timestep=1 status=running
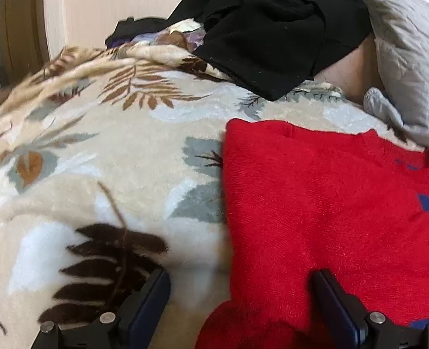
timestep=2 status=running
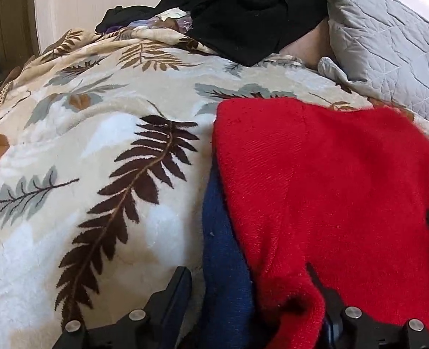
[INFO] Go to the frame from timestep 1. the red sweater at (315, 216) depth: 4.7 inches
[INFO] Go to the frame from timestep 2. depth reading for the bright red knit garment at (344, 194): 4.8 inches
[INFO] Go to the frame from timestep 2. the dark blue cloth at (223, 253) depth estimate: 3.8 inches
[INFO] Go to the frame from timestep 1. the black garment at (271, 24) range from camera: 12.1 inches
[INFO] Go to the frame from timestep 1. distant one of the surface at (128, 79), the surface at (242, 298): The surface at (128, 79)
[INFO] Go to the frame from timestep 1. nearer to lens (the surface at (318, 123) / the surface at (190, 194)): The surface at (190, 194)
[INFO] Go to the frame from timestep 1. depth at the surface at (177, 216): 5.3 inches
